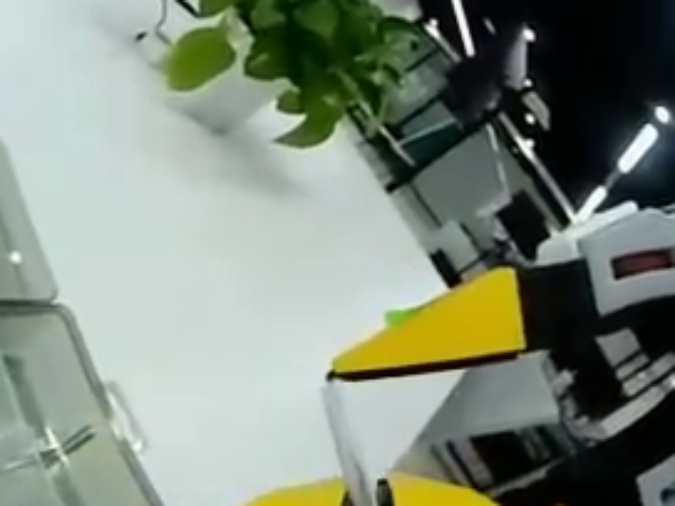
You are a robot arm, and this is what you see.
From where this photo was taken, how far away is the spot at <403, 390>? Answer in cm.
approximately 72.9 centimetres
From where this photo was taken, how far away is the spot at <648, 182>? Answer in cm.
approximately 446.9 centimetres
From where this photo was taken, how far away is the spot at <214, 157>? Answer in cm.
approximately 63.7 centimetres
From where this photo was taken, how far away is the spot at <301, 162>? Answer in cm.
approximately 102.5 centimetres
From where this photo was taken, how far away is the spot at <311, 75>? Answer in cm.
approximately 61.4 centimetres
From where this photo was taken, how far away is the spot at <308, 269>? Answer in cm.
approximately 69.9 centimetres
